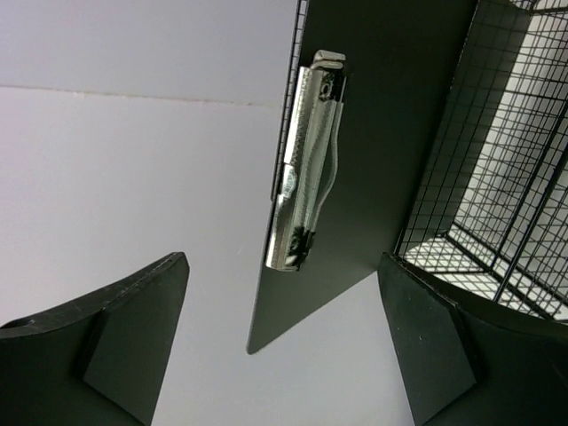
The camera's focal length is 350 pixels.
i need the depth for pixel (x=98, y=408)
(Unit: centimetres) 8.0
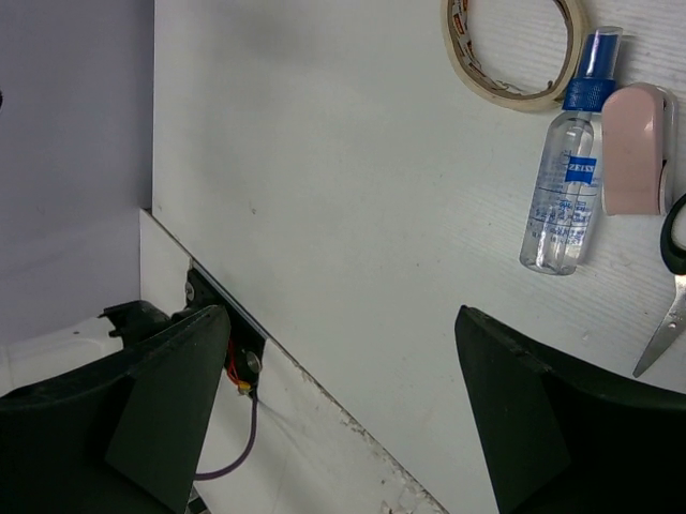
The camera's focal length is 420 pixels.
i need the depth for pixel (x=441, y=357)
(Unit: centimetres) 34.4
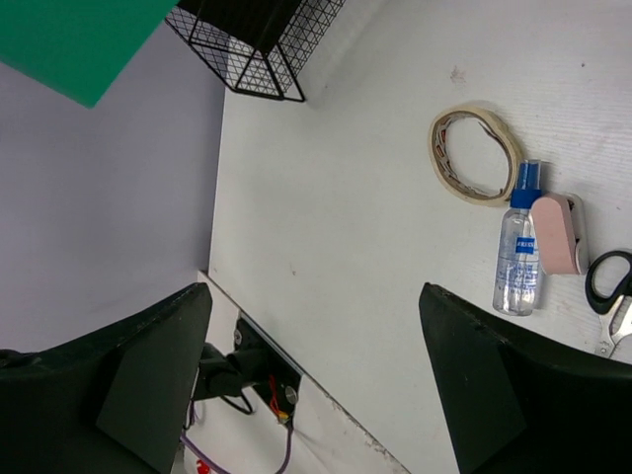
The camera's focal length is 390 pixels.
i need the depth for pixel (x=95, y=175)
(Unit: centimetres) 67.6
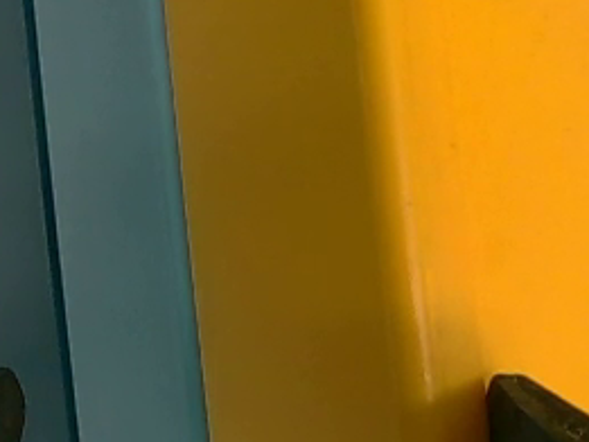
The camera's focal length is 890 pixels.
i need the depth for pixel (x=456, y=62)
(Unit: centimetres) 15.6
